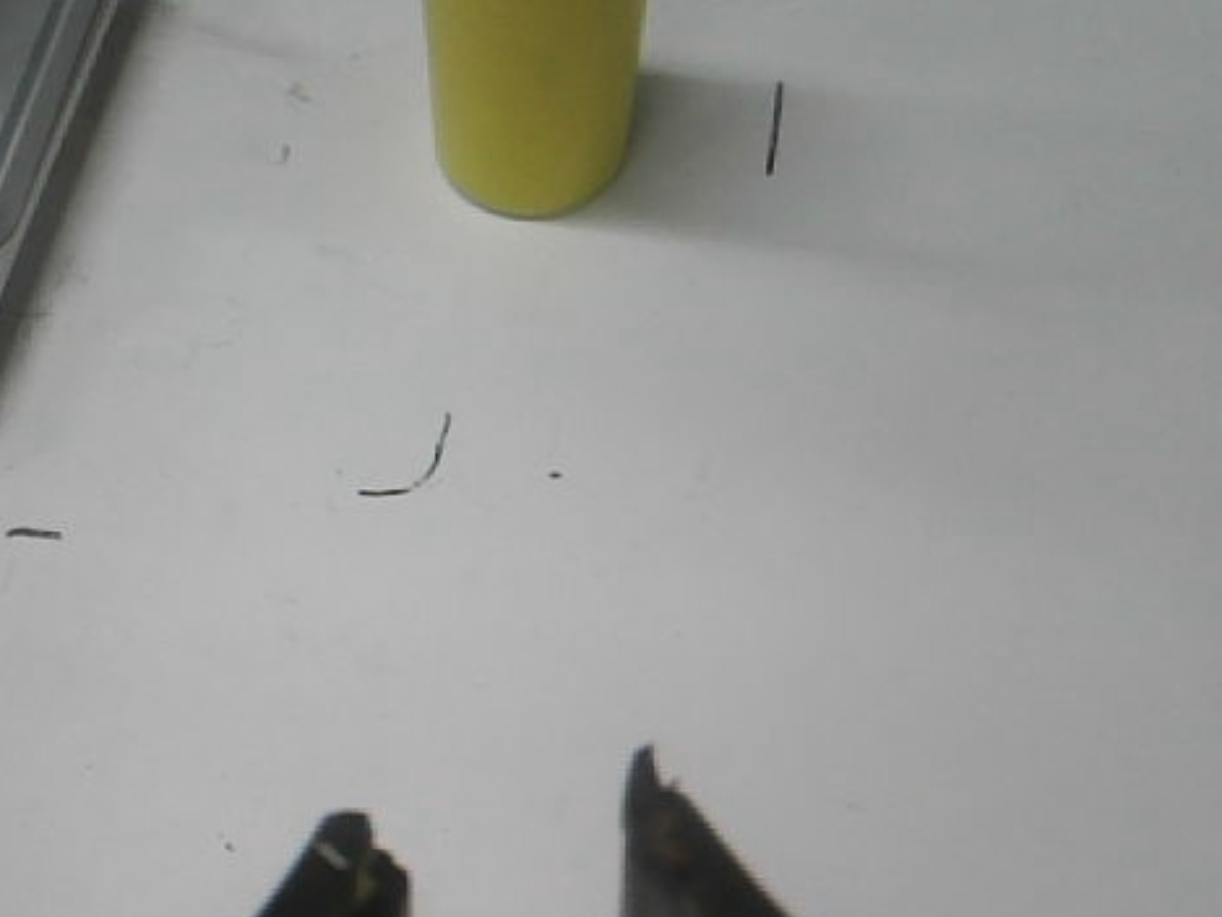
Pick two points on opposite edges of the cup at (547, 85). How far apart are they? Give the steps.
Actual size ≈ 6.0 cm
Endpoints: (431, 85), (634, 85)
Apparent size = 634 − 431 = 203 px
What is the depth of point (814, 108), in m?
0.422
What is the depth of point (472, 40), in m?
0.330
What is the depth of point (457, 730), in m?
0.340
